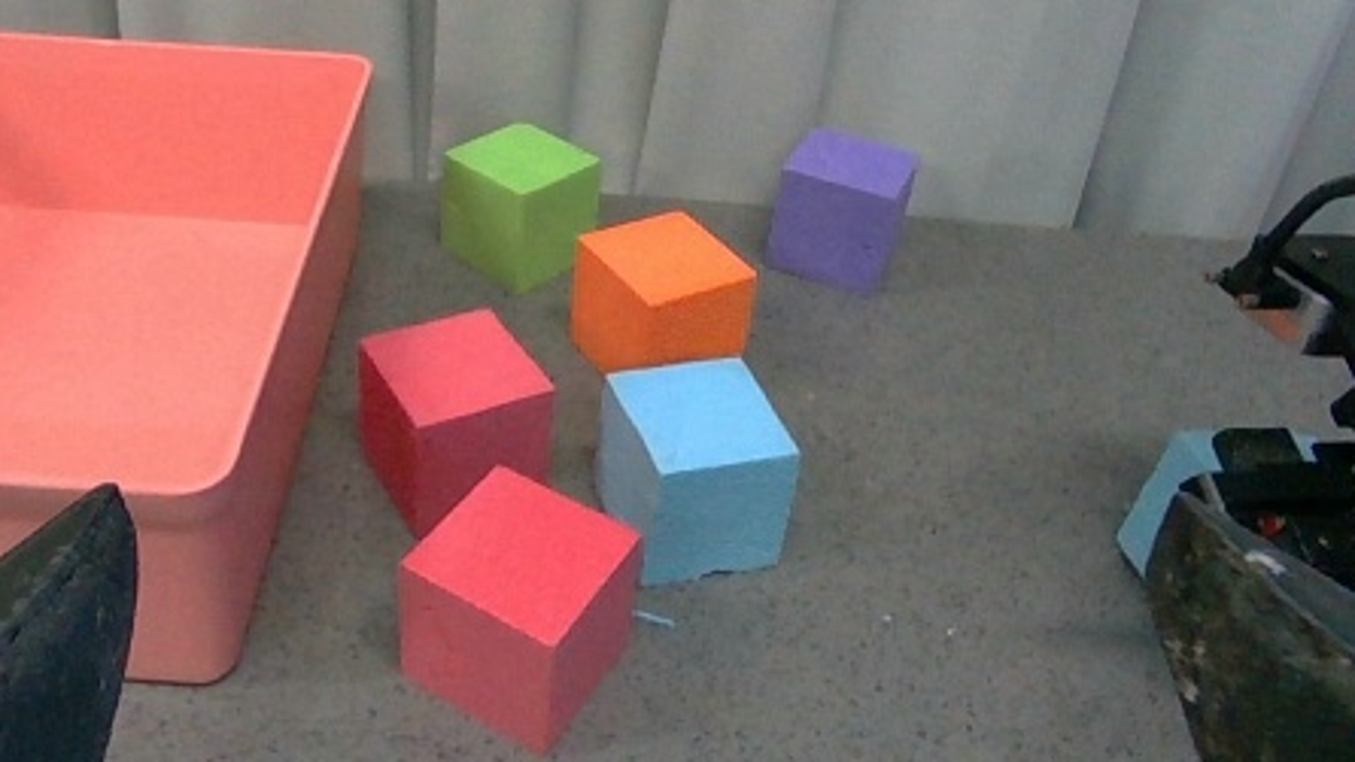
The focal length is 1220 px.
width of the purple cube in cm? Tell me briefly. The purple cube: about 6.4 cm.
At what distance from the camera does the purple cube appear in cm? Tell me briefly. It's roughly 63.0 cm from the lens.
